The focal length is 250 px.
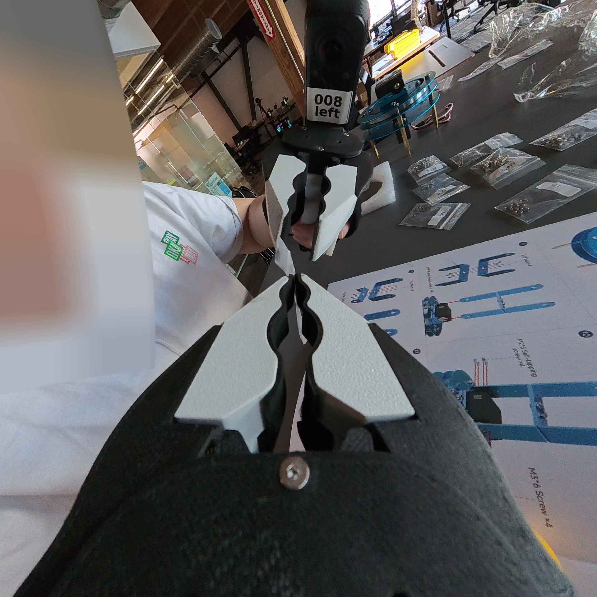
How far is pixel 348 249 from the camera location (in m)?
0.331

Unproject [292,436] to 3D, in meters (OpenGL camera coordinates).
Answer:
(-0.004, -0.106, -0.192)

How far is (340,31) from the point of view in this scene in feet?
0.572

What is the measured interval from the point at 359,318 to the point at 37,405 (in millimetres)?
286

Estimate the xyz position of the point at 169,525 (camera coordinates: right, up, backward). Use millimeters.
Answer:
(-22, -39, -43)

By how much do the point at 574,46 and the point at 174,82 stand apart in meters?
4.515

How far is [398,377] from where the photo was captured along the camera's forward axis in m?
0.075

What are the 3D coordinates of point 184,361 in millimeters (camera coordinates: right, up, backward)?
(-37, -20, -80)

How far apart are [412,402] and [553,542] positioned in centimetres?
11.2

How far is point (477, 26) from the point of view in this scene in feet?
13.731

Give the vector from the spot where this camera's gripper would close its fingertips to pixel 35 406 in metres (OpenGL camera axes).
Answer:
(-0.223, -0.106, -0.061)

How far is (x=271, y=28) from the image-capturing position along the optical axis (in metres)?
2.695

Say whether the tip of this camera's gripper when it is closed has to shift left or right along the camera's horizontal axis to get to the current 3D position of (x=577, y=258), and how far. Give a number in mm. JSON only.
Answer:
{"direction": "right", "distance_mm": 192}

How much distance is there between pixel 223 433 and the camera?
6.1 centimetres

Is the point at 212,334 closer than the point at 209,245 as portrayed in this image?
Yes

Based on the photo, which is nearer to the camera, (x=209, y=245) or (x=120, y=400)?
(x=120, y=400)

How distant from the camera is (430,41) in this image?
2.762m

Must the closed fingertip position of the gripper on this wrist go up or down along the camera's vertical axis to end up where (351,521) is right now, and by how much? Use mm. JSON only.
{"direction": "down", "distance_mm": 52}

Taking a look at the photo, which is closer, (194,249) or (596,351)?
(596,351)

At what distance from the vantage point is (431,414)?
6.5 cm

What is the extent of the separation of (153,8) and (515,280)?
682.8 cm

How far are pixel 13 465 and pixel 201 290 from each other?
229 millimetres

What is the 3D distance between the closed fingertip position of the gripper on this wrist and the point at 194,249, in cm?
27.9

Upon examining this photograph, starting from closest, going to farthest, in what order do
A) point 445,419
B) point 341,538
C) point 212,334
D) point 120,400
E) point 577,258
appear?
point 341,538
point 445,419
point 212,334
point 577,258
point 120,400

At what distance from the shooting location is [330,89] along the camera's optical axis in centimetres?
21.0

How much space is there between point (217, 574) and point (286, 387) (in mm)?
202

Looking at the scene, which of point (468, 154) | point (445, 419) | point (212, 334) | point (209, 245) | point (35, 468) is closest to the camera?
point (445, 419)
